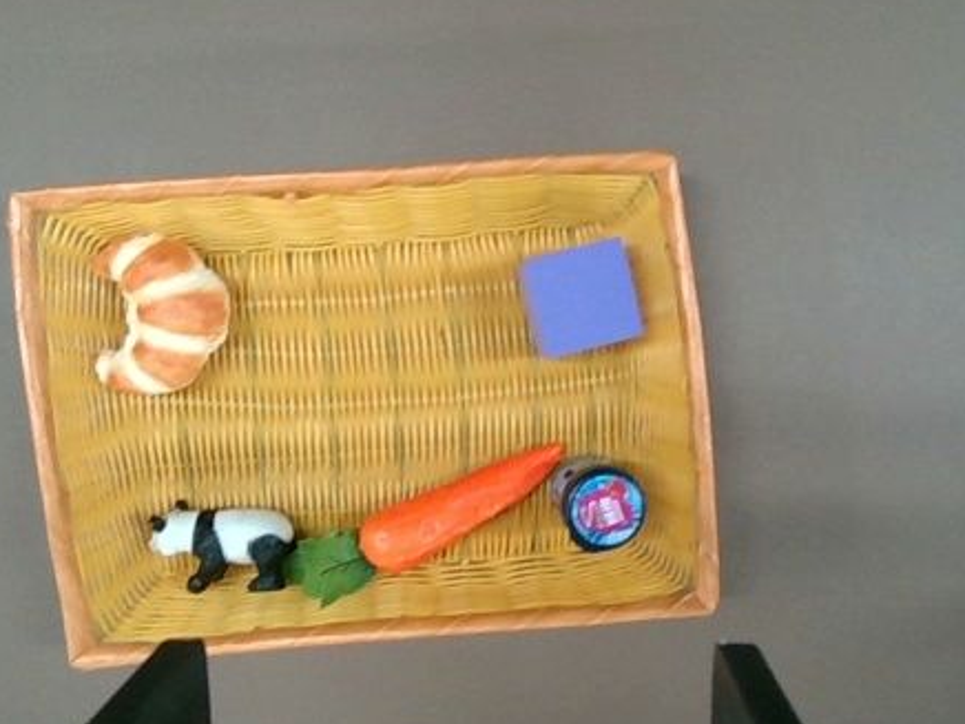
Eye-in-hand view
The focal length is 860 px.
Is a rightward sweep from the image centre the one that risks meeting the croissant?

No.

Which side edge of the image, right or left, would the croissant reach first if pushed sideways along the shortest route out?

Left.

